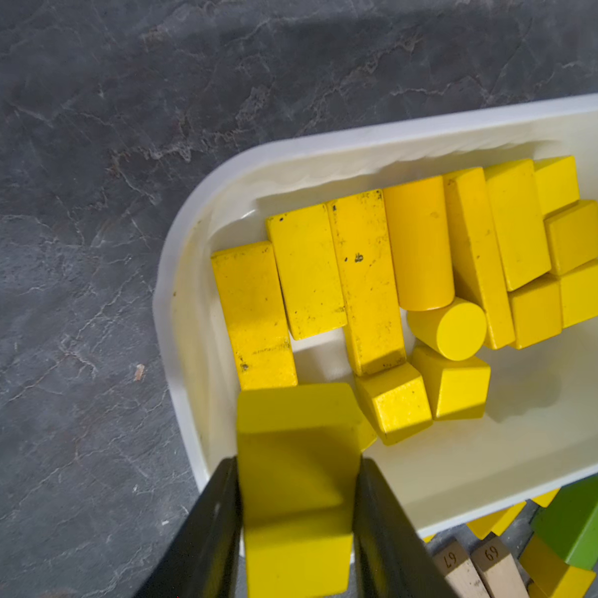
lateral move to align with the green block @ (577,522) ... Right by 20 cm.
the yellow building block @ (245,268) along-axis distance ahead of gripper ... 8 cm.
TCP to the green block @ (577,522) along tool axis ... 8 cm.
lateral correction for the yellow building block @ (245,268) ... Left.
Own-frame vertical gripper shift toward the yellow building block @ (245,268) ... Up.
